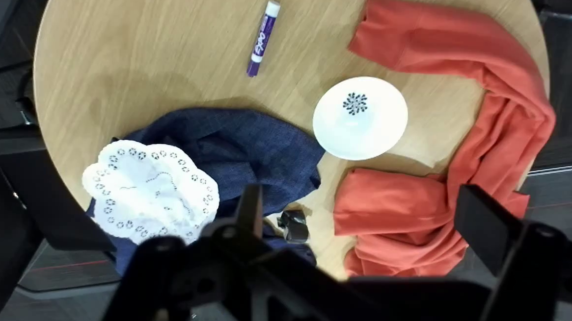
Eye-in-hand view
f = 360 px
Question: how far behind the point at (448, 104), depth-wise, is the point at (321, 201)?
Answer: 12.7 cm

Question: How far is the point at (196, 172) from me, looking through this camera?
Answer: 58.7 cm

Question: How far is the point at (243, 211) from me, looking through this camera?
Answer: 13.1 cm

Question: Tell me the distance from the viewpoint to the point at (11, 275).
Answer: 105.4 cm

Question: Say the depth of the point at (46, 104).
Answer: 61.0 cm

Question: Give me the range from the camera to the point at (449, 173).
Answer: 68.6 cm

